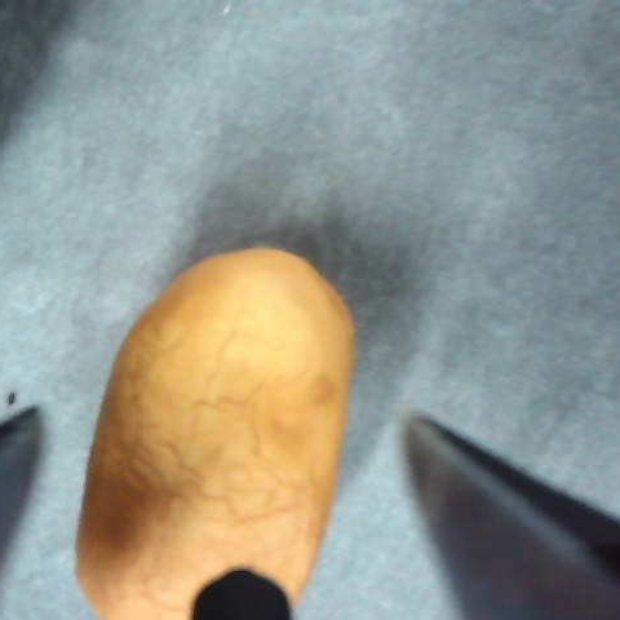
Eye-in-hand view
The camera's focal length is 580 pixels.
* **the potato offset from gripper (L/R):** Left: 0.3 centimeters.
